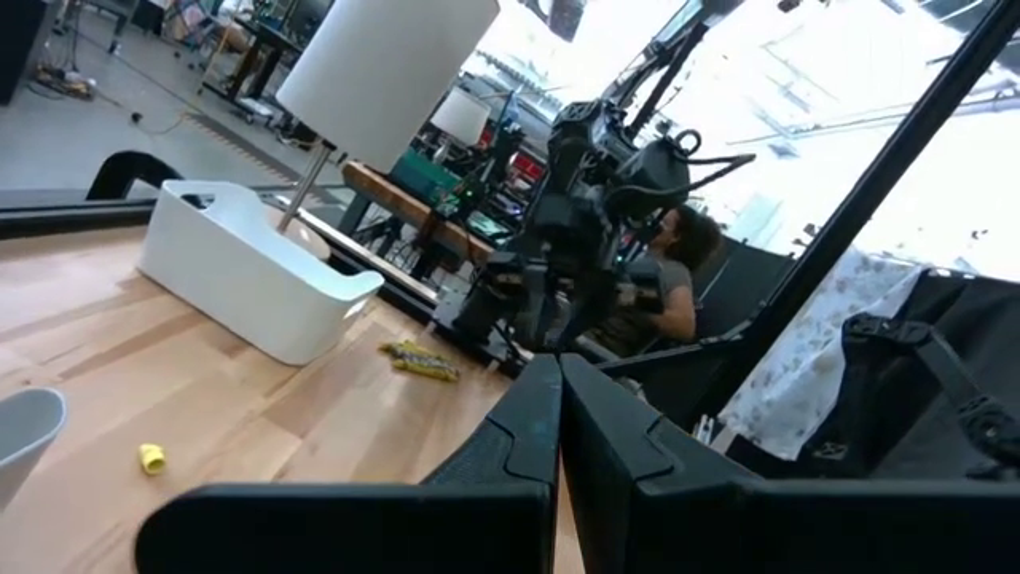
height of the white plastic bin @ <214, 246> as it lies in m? Its top is 0.080 m up.
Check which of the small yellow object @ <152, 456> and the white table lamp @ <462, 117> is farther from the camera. That would be the white table lamp.
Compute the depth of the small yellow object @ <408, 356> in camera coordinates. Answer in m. Maybe 0.623 m.
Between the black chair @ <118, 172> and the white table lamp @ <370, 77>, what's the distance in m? ~0.302 m
